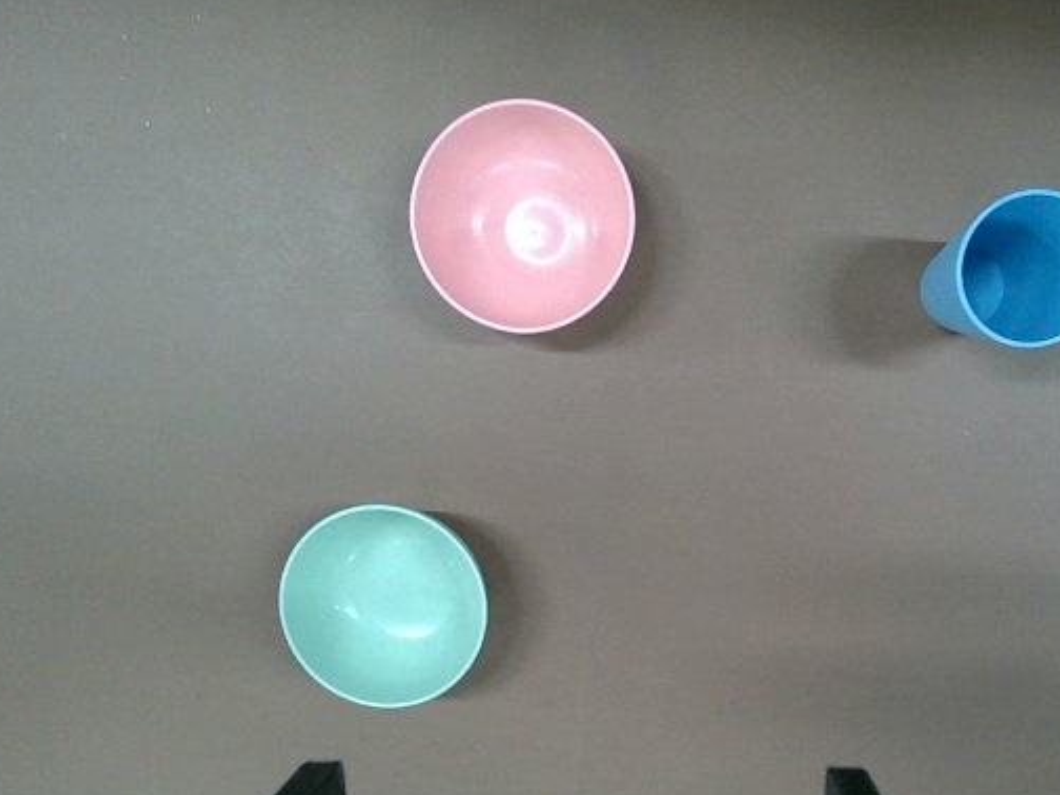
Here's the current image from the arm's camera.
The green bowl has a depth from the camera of 571 mm.
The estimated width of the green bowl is 133 mm.
